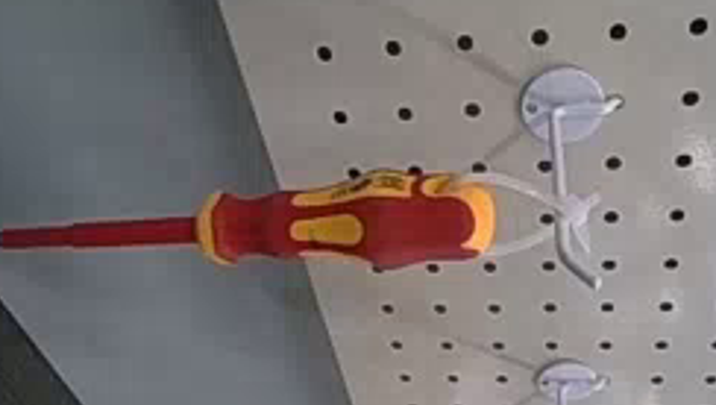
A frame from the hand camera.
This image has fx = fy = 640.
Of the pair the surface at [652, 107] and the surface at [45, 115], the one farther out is the surface at [45, 115].
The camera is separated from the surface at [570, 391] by 13.7 inches.
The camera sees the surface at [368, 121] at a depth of 11.0 inches.
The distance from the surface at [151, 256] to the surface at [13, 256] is 3.9 inches.
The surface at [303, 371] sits 18.1 inches from the camera.
